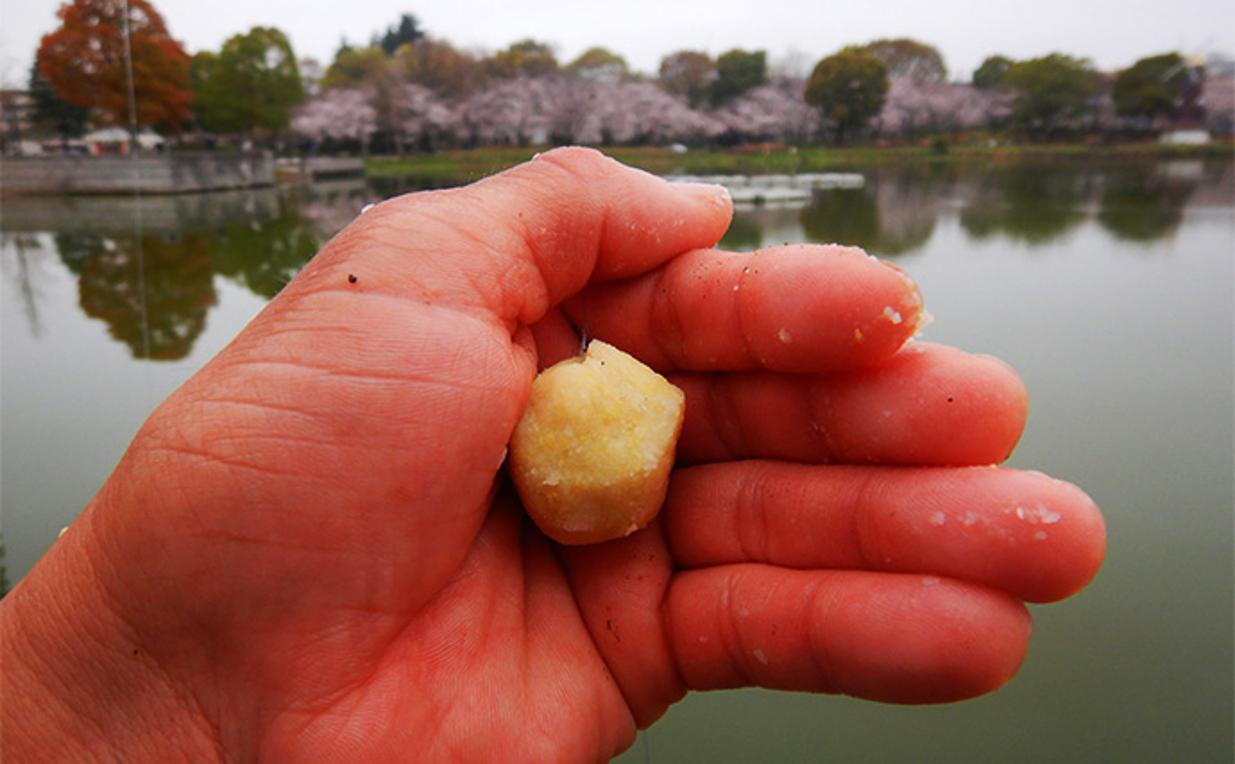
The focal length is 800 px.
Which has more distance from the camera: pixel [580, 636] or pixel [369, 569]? Pixel [580, 636].
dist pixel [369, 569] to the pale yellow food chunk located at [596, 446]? 3.8 cm.
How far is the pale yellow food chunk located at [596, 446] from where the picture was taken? 12.5 cm.
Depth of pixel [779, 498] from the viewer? 12.9 cm.
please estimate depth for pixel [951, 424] 11.7 cm.
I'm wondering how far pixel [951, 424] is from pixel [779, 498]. 2.9 cm.
